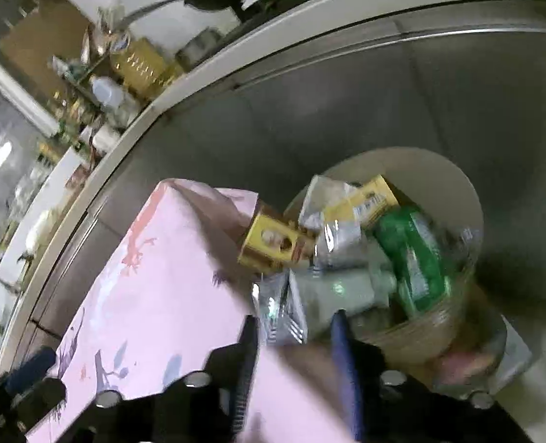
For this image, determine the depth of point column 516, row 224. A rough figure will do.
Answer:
367 millimeters
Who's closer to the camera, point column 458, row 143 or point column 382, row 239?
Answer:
point column 382, row 239
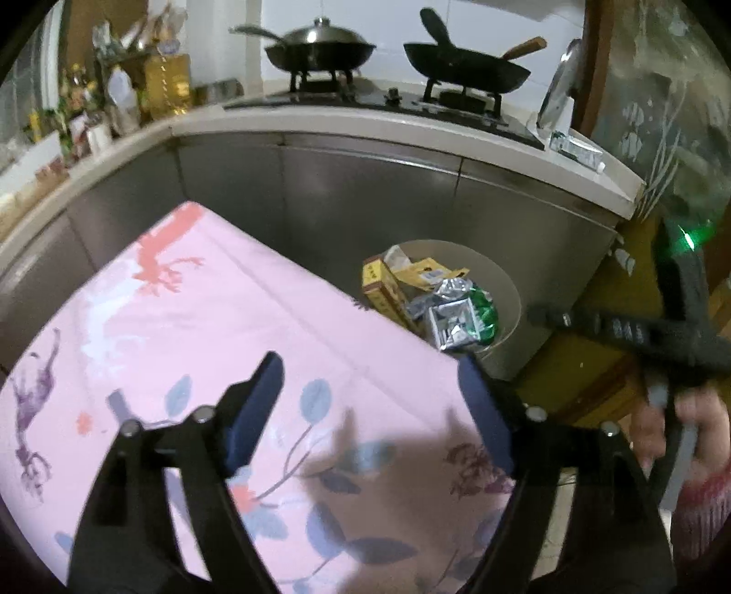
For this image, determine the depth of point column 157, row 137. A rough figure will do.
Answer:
507 millimeters
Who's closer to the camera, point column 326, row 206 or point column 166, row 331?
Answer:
point column 166, row 331
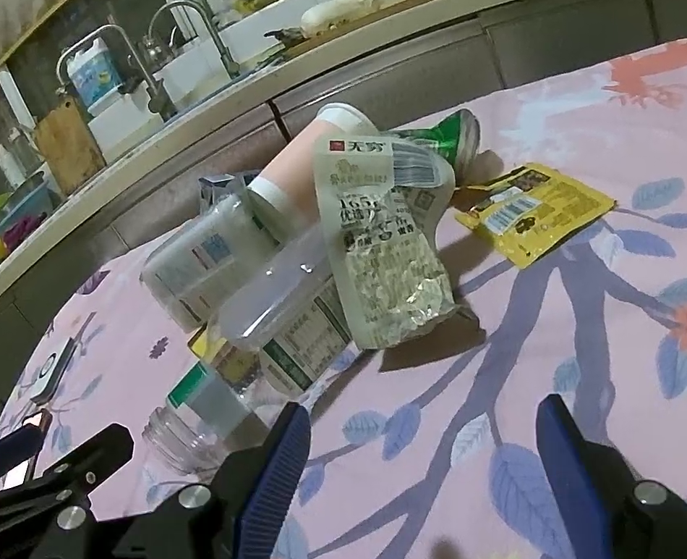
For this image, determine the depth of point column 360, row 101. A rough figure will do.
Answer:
697 millimeters
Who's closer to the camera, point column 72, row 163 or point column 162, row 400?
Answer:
point column 162, row 400
